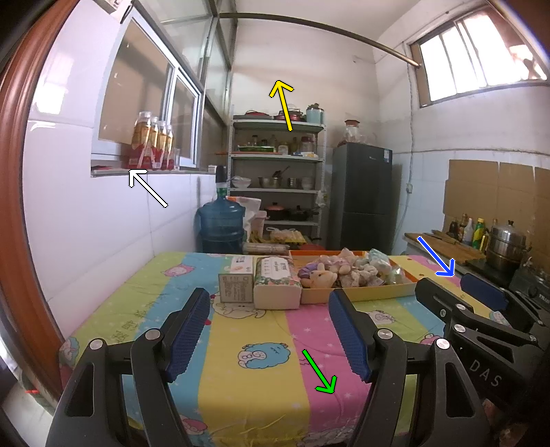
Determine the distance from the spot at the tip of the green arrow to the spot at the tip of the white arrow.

65.1 centimetres

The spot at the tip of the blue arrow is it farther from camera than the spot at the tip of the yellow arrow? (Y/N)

N

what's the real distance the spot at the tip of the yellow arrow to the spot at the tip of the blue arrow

269.7 centimetres

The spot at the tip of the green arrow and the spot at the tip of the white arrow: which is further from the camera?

The spot at the tip of the white arrow

